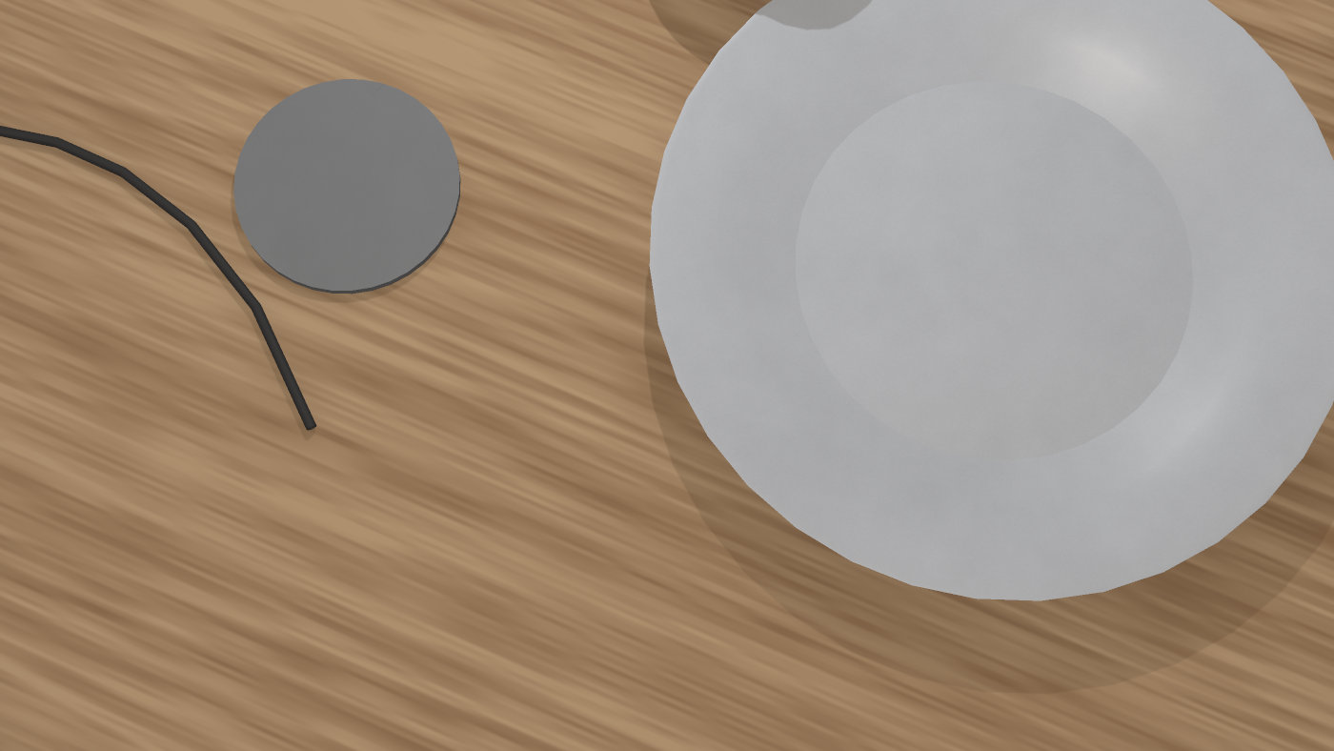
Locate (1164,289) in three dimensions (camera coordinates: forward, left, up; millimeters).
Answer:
(764, -192, 33)

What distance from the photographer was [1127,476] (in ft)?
2.42

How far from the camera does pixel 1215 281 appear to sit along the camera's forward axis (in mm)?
762

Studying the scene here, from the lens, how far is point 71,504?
740 mm

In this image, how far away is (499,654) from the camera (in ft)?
2.39

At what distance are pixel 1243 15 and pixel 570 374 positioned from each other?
0.31 metres

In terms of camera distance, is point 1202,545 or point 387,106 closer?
point 1202,545

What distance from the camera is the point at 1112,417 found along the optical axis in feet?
2.46

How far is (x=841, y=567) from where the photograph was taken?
2.420 ft

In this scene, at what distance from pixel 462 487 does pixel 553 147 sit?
141mm

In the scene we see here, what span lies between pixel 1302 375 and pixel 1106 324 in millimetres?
74

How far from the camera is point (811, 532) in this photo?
2.350ft

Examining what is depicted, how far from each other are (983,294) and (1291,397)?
0.394ft

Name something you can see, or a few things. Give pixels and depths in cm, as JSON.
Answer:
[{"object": "coaster", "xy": [347, 186], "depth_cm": 77.1}]

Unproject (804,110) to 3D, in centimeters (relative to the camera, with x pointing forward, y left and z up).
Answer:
(77.5, -5.4, 10.4)

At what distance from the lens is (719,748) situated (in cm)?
72.0
